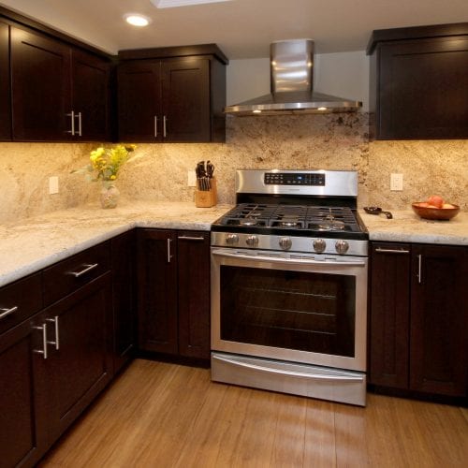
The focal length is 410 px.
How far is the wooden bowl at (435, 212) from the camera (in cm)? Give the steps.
Opposite edges: (411, 207), (459, 211)
Physical span ≈ 26.6 cm
Span in the image = √((459 − 411)² + (211 − 207)²) = 48 px
Distance = focal length × physical span ÷ span in the image = 410 × 26.6 ÷ 48 = 227.2 cm
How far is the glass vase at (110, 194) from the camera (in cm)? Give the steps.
Opposite edges: (109, 180), (109, 208)
Physical span ≈ 19.3 cm
Span in the image = 208 − 180 = 28 px
Distance = focal length × physical span ÷ span in the image = 410 × 19.3 ÷ 28 = 282.6 cm
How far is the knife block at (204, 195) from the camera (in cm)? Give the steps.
Opposite edges: (210, 178), (210, 207)
Physical span ≈ 20.5 cm
Span in the image = 207 − 178 = 29 px
Distance = focal length × physical span ÷ span in the image = 410 × 20.5 ÷ 29 = 289.8 cm
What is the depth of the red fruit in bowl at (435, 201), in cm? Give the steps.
Opposite edges: (428, 198), (443, 204)
Physical span ≈ 9.5 cm
Span in the image = √((443 − 428)² + (204 − 198)²) = 16 px
Distance = focal length × physical span ÷ span in the image = 410 × 9.5 ÷ 16 = 243.4 cm
